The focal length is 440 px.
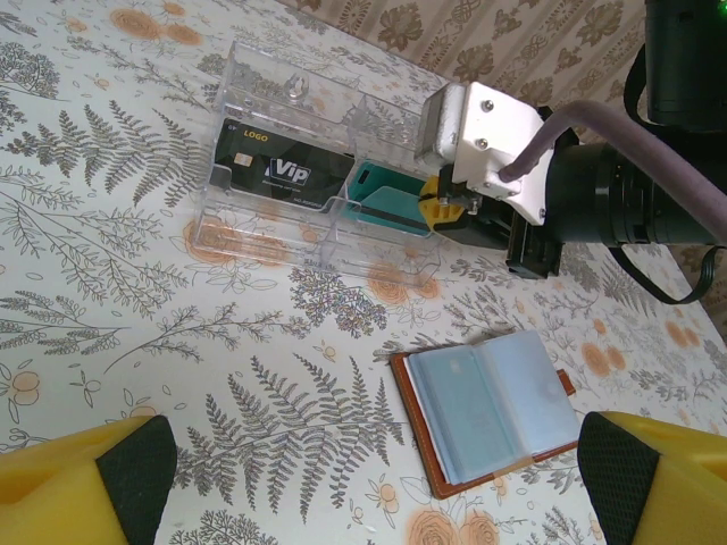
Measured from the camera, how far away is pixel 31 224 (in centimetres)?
26.1

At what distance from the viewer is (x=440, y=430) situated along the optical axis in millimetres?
314

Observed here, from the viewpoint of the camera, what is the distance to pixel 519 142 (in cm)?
21.9

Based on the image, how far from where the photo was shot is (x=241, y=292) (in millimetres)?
307

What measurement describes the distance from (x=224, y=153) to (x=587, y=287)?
1.503 ft

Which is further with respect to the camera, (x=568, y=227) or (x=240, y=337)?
(x=240, y=337)

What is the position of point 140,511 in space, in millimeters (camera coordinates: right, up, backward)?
(-43, -45, -82)

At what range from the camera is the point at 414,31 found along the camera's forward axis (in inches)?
25.19

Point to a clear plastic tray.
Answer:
(262, 243)

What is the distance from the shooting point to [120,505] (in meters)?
0.076

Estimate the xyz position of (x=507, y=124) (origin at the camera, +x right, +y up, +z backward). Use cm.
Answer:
(6.9, 7.4, -21.8)

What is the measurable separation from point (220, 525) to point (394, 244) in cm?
26.1

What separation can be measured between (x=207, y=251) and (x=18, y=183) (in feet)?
0.385

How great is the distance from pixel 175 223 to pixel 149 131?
8.8 cm

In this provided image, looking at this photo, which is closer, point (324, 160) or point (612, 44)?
point (324, 160)

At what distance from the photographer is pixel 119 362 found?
246mm

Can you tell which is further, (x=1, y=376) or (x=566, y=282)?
(x=566, y=282)

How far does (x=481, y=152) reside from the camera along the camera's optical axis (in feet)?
0.682
